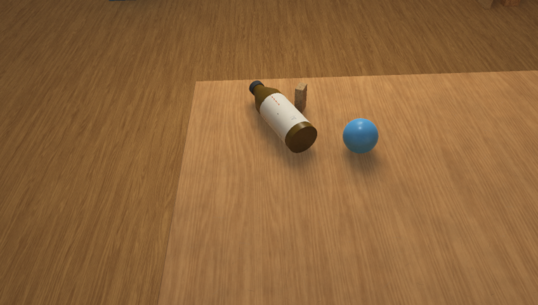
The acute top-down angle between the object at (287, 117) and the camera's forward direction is 28°.
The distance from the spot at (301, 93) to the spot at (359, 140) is 160 mm.
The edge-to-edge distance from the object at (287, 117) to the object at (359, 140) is 46 mm.
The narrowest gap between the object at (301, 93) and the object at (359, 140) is 111 mm.
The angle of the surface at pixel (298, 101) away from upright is 0°.
